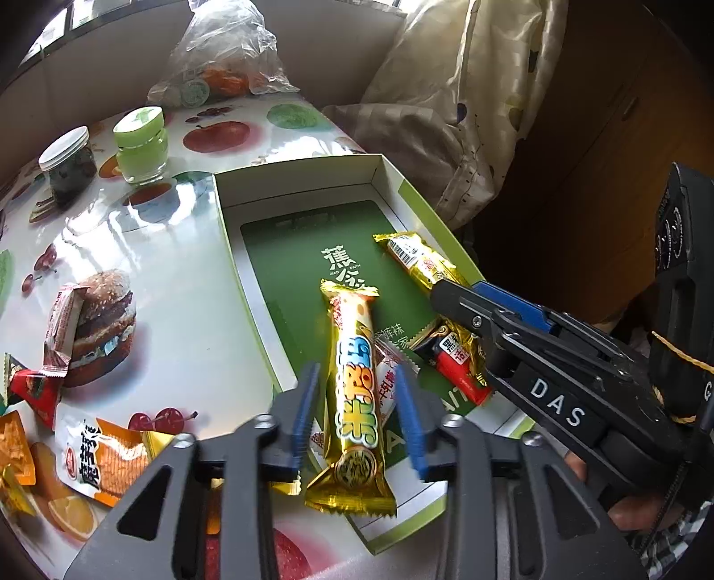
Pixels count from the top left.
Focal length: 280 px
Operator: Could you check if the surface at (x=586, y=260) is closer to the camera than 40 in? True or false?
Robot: true
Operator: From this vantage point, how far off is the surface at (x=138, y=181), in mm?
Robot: 185 mm or so.
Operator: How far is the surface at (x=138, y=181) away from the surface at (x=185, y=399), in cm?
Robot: About 21.4 cm apart.
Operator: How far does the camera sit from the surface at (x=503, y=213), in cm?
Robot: 71.6 cm, roughly.
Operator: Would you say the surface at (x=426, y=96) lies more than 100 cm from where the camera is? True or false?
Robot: false
